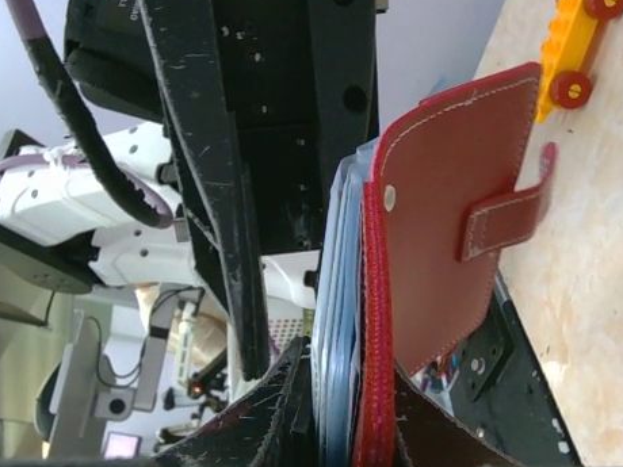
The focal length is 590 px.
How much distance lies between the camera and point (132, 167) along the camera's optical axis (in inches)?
15.29

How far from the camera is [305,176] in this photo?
20.7 centimetres

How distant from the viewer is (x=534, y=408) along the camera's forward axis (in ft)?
1.292

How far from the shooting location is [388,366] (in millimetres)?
90

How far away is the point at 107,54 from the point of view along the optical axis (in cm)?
27.0

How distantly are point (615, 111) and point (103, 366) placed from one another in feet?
2.432

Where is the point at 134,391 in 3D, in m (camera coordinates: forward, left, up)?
(0.866, 0.258, -0.233)

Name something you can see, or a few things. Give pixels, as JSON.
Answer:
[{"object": "card holder", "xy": [440, 196]}]

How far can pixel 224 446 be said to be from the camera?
0.079 m

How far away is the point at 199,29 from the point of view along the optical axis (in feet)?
0.595

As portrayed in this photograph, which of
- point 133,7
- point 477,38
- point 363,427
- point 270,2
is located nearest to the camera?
point 363,427

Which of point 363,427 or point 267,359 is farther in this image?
point 267,359

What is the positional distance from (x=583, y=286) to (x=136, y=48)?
0.301 meters

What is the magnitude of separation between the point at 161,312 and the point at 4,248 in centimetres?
43.6

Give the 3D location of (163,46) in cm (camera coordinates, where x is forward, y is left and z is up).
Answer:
(18.1, 4.4, 5.5)

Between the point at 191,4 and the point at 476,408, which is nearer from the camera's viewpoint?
the point at 191,4

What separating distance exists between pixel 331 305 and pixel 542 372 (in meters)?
0.344

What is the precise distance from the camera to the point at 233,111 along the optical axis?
0.644 feet
